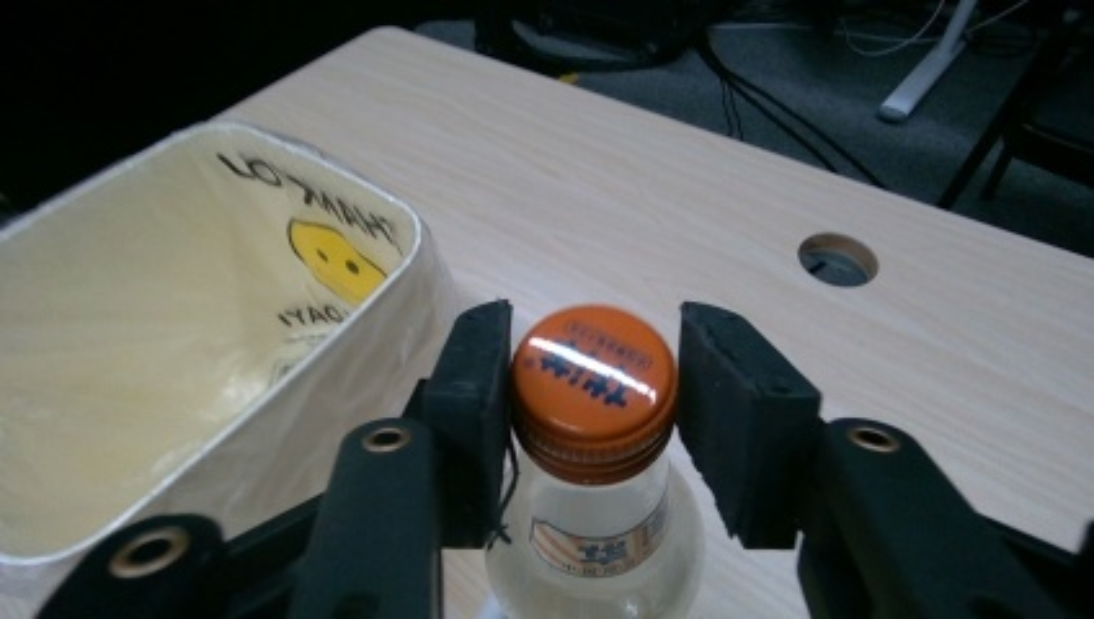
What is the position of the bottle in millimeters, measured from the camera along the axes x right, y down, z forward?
(14, 33, 94)
